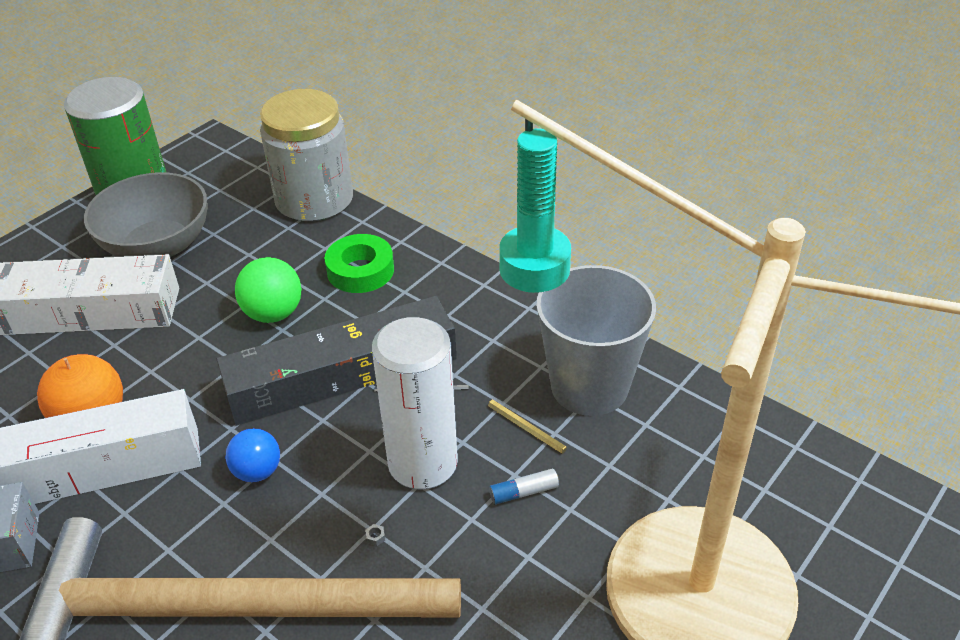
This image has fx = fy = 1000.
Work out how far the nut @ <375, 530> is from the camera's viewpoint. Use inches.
28.2 in from the camera.
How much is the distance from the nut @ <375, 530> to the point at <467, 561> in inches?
My estimate is 2.8 in.
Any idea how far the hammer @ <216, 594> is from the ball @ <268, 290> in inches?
It's about 10.9 in.
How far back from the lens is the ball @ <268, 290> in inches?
Maybe 33.1 in.
